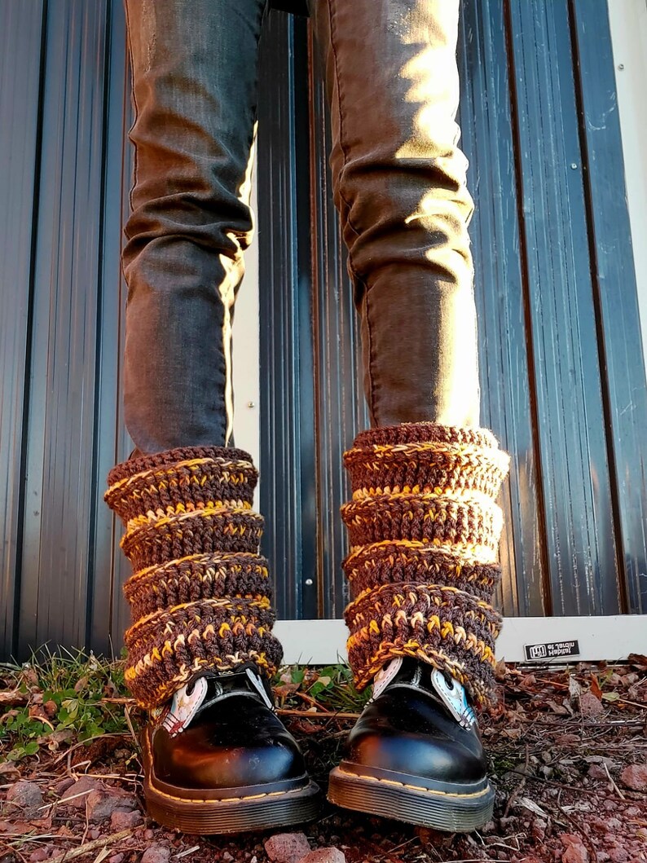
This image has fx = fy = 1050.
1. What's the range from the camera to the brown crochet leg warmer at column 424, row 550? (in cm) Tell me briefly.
Approximately 76 centimeters.
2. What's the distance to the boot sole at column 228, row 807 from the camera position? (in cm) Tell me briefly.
68 centimeters, roughly.
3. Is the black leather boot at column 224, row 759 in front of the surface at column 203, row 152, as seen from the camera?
yes
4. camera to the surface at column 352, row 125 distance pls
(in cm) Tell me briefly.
That's 86 centimeters.
